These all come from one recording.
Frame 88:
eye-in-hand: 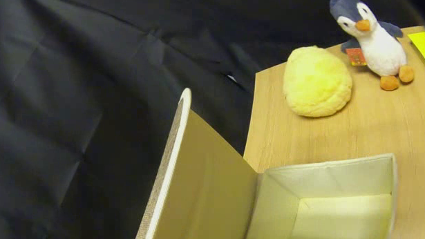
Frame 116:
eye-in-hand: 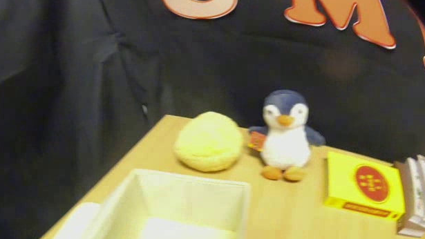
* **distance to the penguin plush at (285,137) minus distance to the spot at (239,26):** -0.175 metres.
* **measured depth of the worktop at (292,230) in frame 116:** 0.398 metres.
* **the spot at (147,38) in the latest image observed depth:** 0.912 metres.
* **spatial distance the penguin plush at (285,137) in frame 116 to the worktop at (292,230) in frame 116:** 0.248 metres.
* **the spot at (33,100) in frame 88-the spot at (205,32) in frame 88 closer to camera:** The spot at (33,100) in frame 88.
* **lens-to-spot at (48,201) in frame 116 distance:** 0.737 metres.
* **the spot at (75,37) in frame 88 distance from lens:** 0.761 metres.
